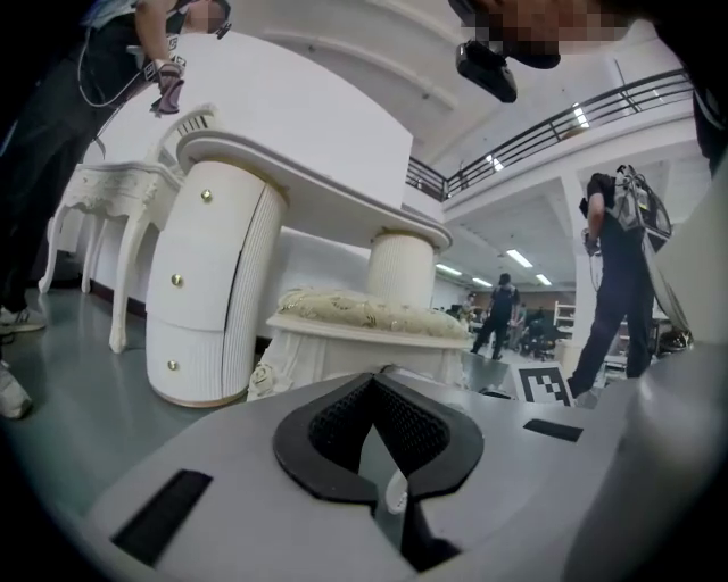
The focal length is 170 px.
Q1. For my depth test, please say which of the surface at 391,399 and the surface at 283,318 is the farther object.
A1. the surface at 283,318

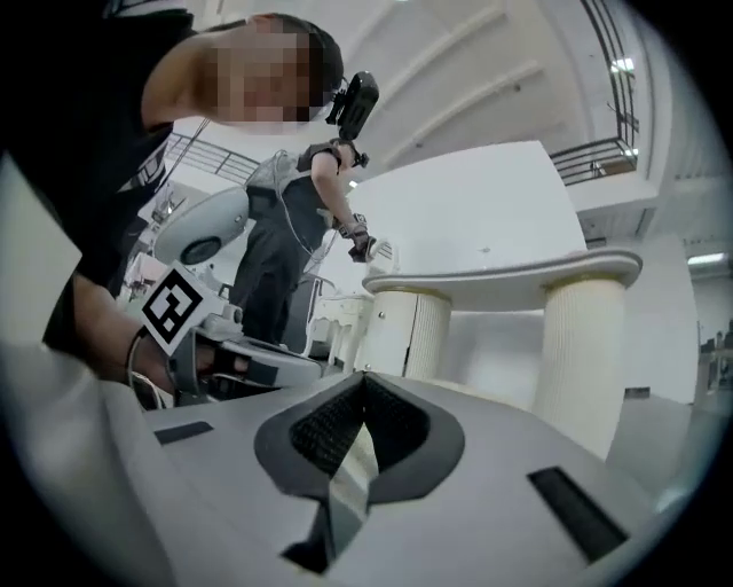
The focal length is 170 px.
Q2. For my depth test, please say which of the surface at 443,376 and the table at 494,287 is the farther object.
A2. the surface at 443,376

